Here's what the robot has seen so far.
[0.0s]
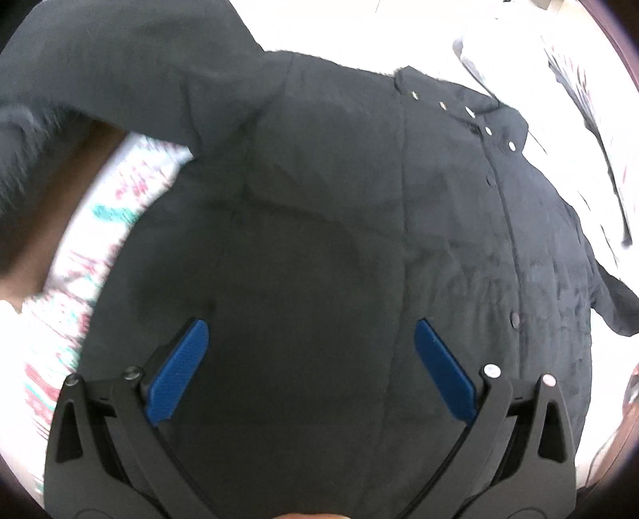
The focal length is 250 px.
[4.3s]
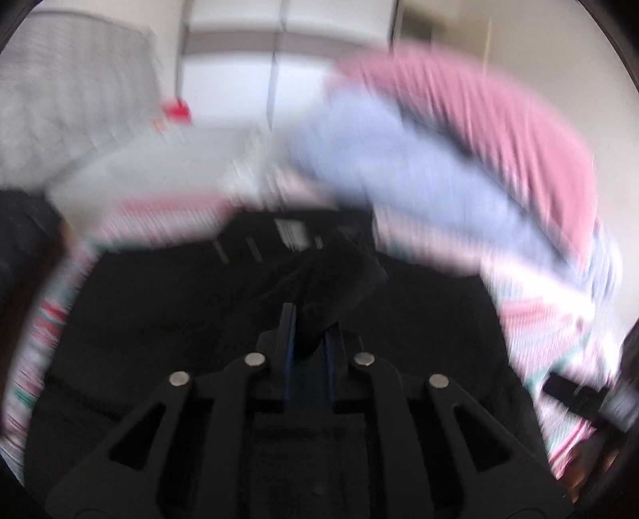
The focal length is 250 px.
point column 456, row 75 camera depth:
32.4 centimetres
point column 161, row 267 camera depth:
27.7 centimetres
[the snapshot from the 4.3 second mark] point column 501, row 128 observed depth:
30.2 centimetres
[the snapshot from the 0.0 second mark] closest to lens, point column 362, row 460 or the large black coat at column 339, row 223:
point column 362, row 460
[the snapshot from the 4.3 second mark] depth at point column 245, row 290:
27.2 centimetres
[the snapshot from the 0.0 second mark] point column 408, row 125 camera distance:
22.2 centimetres
